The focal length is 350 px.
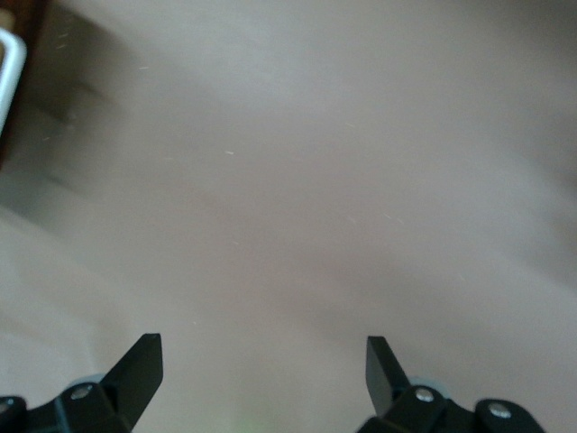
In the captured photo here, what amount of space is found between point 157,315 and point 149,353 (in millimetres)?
538

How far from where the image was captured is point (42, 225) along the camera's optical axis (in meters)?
0.621

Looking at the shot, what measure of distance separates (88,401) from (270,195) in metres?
0.465

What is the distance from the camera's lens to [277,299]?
0.591 m

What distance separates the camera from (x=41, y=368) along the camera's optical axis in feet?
2.249

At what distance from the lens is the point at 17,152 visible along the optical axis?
599 mm

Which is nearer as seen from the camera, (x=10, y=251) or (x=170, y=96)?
(x=170, y=96)

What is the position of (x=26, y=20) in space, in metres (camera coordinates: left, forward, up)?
(0.396, 0.520, 0.296)

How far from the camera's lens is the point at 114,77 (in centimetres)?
55.2

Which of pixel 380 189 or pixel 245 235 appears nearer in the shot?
pixel 380 189

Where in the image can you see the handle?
[10,78]

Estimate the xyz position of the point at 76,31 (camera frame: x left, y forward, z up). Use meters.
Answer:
(0.339, 0.546, 0.295)

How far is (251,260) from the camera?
583mm

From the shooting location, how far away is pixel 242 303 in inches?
23.66

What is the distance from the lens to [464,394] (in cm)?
58.1

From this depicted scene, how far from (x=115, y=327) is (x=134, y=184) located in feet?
0.903

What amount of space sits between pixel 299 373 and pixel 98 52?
0.629 metres

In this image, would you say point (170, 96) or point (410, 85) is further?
point (170, 96)
